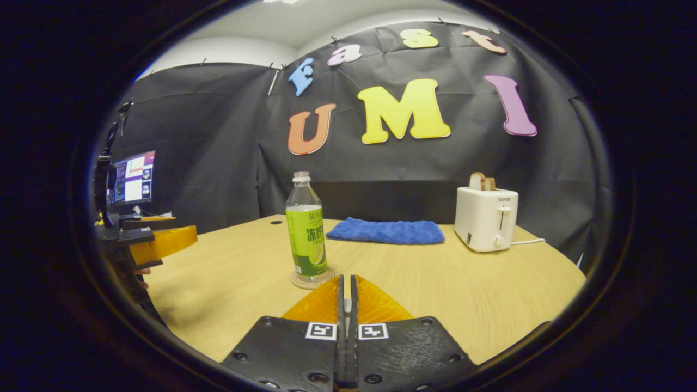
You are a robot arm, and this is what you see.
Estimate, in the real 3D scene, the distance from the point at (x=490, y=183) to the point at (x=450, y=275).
30.1 cm
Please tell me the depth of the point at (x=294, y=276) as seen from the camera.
29.2 cm
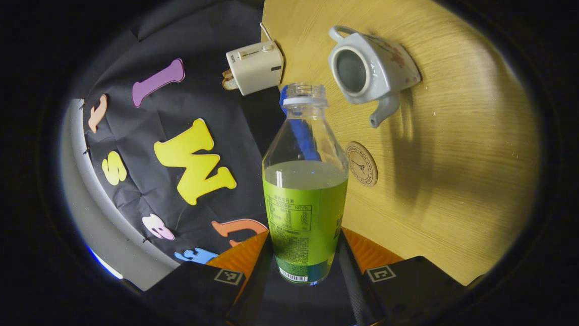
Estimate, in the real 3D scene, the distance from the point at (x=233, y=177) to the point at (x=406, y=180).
60.2 cm
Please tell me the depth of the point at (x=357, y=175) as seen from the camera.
30.8 cm
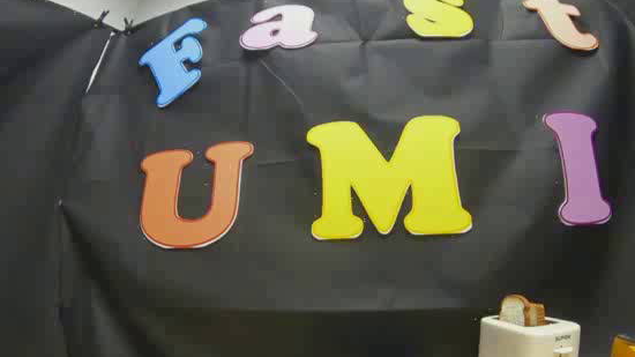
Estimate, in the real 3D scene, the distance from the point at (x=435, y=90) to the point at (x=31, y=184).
104.4 cm
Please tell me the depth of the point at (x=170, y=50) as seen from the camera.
107.6 cm
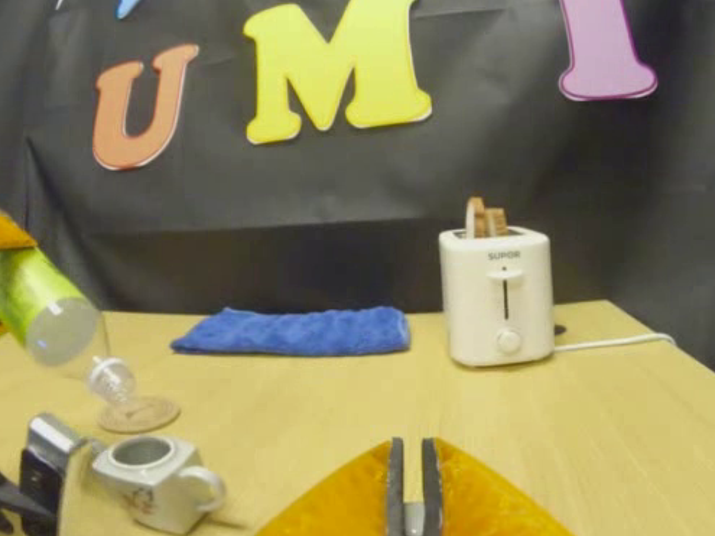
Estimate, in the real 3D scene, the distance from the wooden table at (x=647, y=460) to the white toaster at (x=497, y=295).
27.2 cm
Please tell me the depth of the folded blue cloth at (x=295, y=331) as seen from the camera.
69.1 cm
